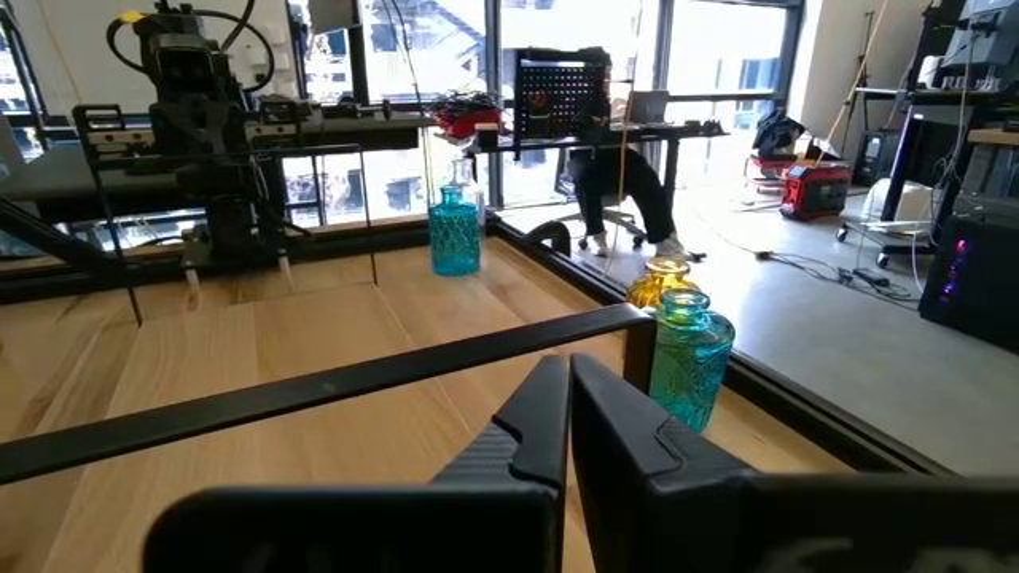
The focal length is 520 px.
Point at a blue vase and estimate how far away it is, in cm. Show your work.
Location: (454, 229)
Endpoints: (428, 220), (478, 216)
Span in pixels = sqrt((478 - 428)**2 + (220 - 216)**2) = 50 px
True span ~ 6.3 cm
Depth = focal length * true span / span in pixels = 520 * 6.3 / 50 = 65.5 cm
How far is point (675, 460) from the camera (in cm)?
6.2
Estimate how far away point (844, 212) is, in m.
4.162
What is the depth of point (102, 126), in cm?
46.9
